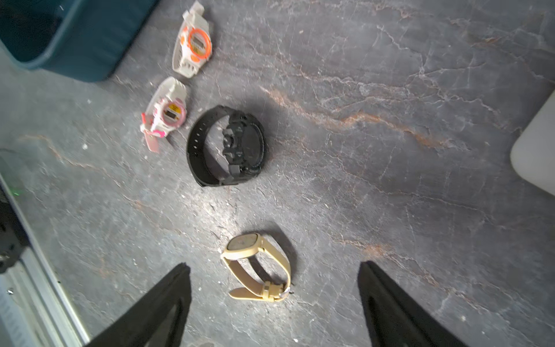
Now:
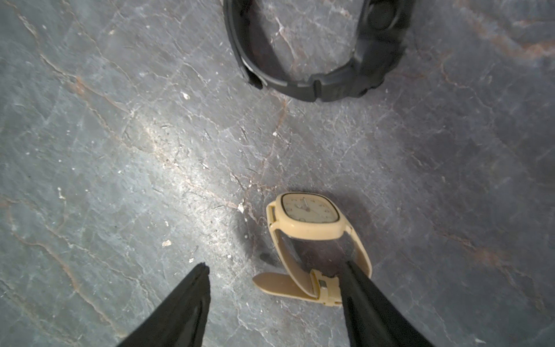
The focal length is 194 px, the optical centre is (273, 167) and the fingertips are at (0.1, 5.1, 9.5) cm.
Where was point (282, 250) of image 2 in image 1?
[235, 271]
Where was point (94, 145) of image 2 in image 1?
[147, 232]
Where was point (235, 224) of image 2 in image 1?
[218, 261]
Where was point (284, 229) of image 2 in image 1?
[226, 256]
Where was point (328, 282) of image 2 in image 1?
[271, 287]
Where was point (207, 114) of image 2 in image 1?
[194, 202]
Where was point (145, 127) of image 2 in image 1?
[167, 217]
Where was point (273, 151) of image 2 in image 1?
[229, 213]
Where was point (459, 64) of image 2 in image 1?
[311, 140]
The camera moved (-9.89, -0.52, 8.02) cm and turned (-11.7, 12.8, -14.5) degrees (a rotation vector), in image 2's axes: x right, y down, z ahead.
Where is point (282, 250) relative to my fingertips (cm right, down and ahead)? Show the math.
In image 1: (235, 271)
Lens distortion: small
With the camera's turn undone = (235, 271) rotated by (11.7, -12.8, 14.5) degrees = (172, 213)
Parallax in x = 172 - 282 = -110 px
Pixels from centre = 172 - 273 = -101 px
Depth = (focal length · move right - pixels from centre · move ahead) / parallax = (194 · (-9.89) - (-101) · 8.02) / (-110) = (-1918.66 - (-810.02)) / (-110) = -1108.64 / (-110) = 10.1 cm
Right of the camera ≈ 0.5 cm
Down from the camera ≈ 4.0 cm
Offset = (right, down, depth) - fingertips = (0.5, 4.0, 10.1) - (0.1, 5.1, 9.5) = (0.4, -1.1, 0.6) cm
Between the fingers? maybe
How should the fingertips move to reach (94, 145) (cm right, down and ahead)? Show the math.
In image 1: (147, 232)
Lens distortion: small
With the camera's turn undone = (147, 232) rotated by (11.7, -12.8, 14.5) degrees = (70, 155)
Parallax in x = 70 - 94 = -24 px
Pixels from centre = 70 - 273 = -203 px
Depth = (focal length · move right - pixels from centre · move ahead) / parallax = (194 · (-9.89) - (-203) · 8.02) / (-24) = (-1918.66 - (-1628.06)) / (-24) = -290.6 / (-24) = 12.1 cm
Right of the camera = (x - centre x) · depth / focal length = (94 - 273) · 12.1 / 194 = -11.2 cm
Down from the camera = (y - centre y) · depth / focal length = (145 - 167) · 12.1 / 194 = -1.4 cm
Offset = (right, down, depth) - fingertips = (-11.2, -1.4, 12.1) - (0.1, 5.1, 9.5) = (-11.3, -6.5, 2.6) cm
Between the fingers? no
